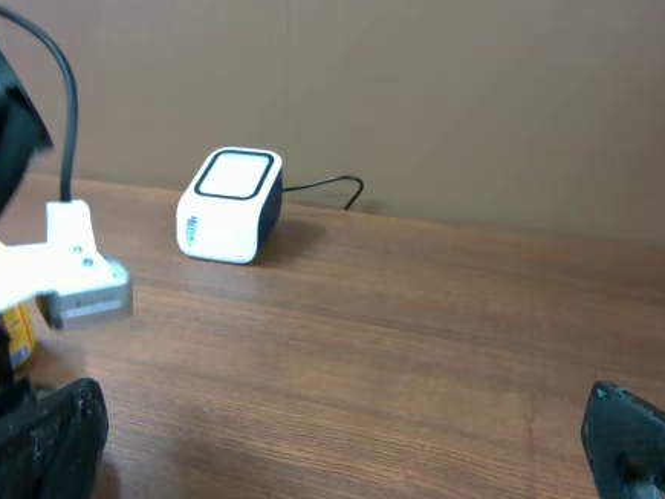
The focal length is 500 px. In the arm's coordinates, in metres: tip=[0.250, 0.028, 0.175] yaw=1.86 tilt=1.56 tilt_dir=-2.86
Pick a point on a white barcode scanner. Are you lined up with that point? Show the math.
White barcode scanner: pixel (230, 207)
Going straight down, the gripper lands: below the picture
Error right in the picture: about -0.113 m
Error up in the picture: about 0.394 m
Picture right, in the arm's axes = (cos(yaw), sin(yaw)) = (cos(1.86), sin(1.86)) = (-0.285, 0.958)
Picture up, in the arm's axes = (-sin(yaw), cos(yaw)) = (-0.958, -0.285)
Move = error right * picture right + error up * picture up = -0.113 * (-0.285, 0.958) + 0.394 * (-0.958, -0.285) = (-0.345, -0.221) m
Target = tip + move = (0.250, 0.028) + (-0.345, -0.221) = (-0.095, -0.193) m
Length of the move = sqrt((-0.345)^2 + (-0.221)^2) = 0.410 m
Lined up (within 0.02 m)? 0.410 >= 0.02, so no
